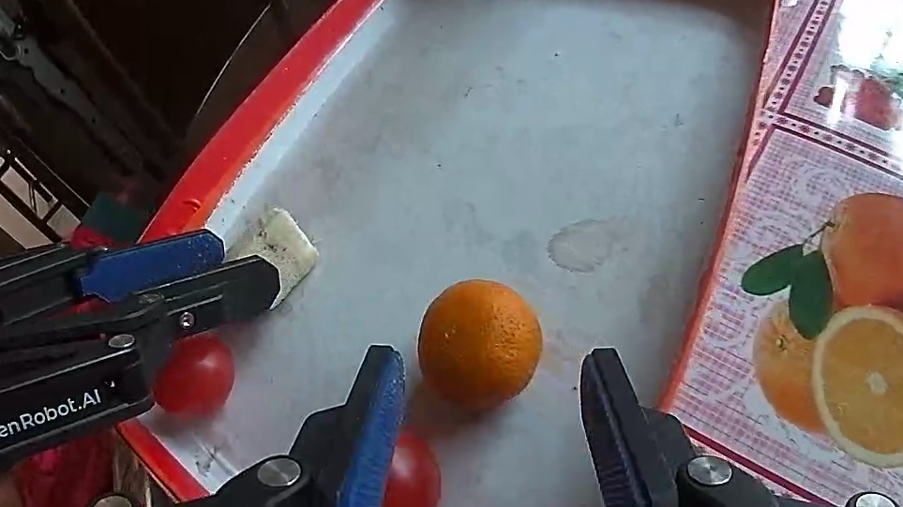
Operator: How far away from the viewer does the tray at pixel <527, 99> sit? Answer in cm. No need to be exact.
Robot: about 23 cm
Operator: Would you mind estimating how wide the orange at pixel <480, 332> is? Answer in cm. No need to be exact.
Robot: about 3 cm
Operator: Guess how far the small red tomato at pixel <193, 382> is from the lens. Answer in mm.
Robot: about 169 mm
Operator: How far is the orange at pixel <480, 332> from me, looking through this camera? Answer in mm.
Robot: about 145 mm
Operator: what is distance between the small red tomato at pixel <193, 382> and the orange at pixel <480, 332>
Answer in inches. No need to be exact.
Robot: about 4 in
